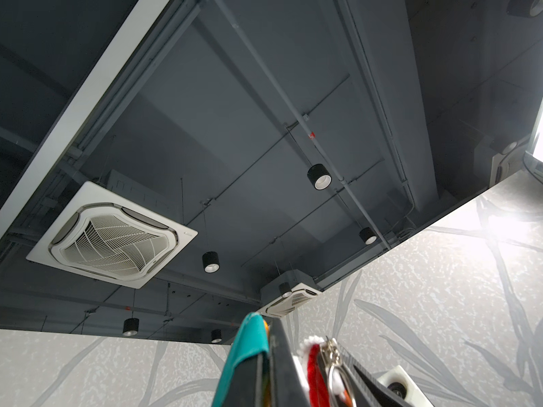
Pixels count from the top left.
Taking point (107, 91) as the closer one, how much farther is point (56, 71)?
around 0.61 metres
In terms of distance from the camera, does point (396, 70) exceed point (151, 165)? True or false?
false
which is nearer, point (349, 41) or point (430, 390)
point (430, 390)
Can you estimate how far point (70, 261) is from point (151, 165)?
around 1.11 metres
How far apart, point to point, are point (349, 41) and point (396, 70)?
around 0.47 metres
Report the depth value at point (70, 261).
around 1.83 metres
